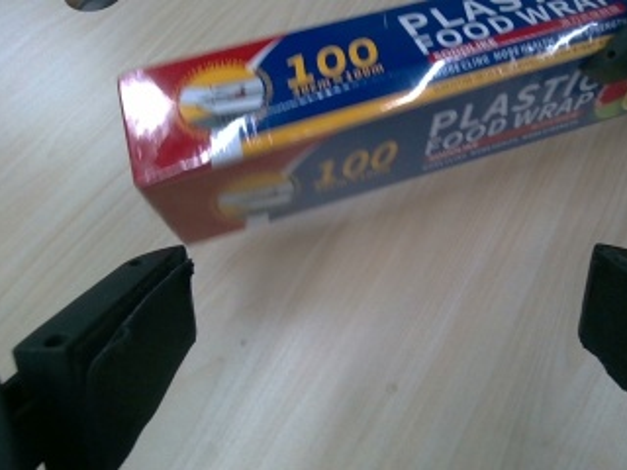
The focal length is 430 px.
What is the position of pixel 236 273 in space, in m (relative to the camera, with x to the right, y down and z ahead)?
(-0.045, 0.023, 0.257)

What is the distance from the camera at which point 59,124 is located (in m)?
0.309

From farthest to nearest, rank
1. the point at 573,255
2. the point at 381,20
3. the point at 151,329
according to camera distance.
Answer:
the point at 573,255 → the point at 381,20 → the point at 151,329

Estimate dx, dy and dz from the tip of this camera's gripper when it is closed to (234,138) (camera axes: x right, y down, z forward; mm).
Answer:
(-47, -43, 45)

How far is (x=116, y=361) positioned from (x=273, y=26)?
32.5cm

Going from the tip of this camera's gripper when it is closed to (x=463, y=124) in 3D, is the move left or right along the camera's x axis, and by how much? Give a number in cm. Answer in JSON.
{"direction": "right", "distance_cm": 4.6}

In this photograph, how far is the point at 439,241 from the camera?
25.6 cm

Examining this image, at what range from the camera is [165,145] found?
159mm

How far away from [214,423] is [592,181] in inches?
10.74

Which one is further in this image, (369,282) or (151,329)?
(369,282)

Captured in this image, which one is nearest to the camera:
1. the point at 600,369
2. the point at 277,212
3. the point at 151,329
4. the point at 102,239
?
the point at 151,329

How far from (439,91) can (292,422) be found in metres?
0.175

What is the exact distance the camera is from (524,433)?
0.210 meters

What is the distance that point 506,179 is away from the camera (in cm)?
27.0

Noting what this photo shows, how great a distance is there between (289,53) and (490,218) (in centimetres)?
16.4

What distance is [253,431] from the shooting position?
0.727ft

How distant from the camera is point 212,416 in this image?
0.226m

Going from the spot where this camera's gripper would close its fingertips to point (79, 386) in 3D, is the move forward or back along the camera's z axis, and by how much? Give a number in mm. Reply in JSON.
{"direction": "back", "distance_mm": 51}

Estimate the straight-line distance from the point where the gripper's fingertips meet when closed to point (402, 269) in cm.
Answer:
14.3

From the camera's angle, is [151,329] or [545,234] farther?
[545,234]

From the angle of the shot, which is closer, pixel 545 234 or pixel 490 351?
pixel 490 351

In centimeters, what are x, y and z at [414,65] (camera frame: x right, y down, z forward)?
(3.9, -6.5, 15.9)

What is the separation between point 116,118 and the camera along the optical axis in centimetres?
30.8

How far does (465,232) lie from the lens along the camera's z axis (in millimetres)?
257

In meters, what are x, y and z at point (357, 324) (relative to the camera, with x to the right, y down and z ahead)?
(0.025, 0.050, 0.239)

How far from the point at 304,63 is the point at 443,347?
0.536ft
